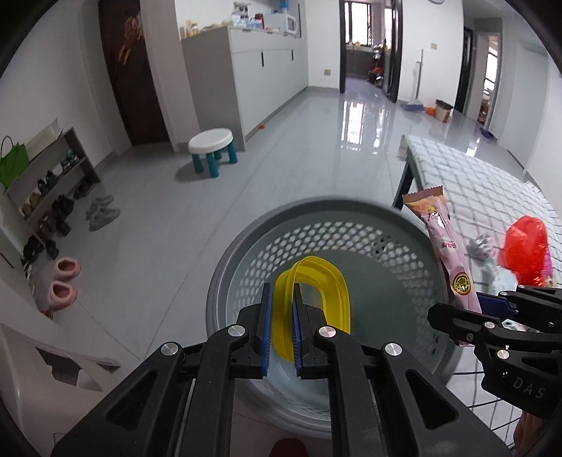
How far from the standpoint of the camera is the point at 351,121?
5.658ft

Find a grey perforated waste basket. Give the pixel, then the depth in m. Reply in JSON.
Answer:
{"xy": [246, 243], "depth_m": 0.237}

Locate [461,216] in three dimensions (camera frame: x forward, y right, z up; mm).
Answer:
(263, 295, 30)

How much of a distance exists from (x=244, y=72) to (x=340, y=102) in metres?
1.575

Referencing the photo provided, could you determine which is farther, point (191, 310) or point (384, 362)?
point (191, 310)

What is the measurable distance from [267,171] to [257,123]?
580 mm

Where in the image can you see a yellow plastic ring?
(337, 285)

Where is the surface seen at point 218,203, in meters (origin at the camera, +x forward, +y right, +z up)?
(1.011, -0.306, 0.155)

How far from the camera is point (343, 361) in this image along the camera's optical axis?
0.201 ft

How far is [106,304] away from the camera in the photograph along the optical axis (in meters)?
0.657

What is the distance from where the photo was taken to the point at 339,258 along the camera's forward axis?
32.6 centimetres

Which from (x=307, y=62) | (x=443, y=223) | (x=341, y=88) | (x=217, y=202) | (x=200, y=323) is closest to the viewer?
(x=443, y=223)

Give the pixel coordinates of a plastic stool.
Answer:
(39, 380)

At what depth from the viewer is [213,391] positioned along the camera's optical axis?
0.156 feet

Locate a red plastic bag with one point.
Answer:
(525, 250)

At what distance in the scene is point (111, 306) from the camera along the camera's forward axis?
65.5cm

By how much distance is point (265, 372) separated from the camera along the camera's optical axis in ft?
0.217

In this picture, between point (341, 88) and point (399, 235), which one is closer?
point (399, 235)

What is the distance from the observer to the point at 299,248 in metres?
0.311

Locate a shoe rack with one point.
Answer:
[49,186]

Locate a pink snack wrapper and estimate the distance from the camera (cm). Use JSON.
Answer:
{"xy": [446, 243], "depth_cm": 11.6}

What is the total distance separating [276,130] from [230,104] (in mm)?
533

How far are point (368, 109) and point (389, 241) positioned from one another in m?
2.427
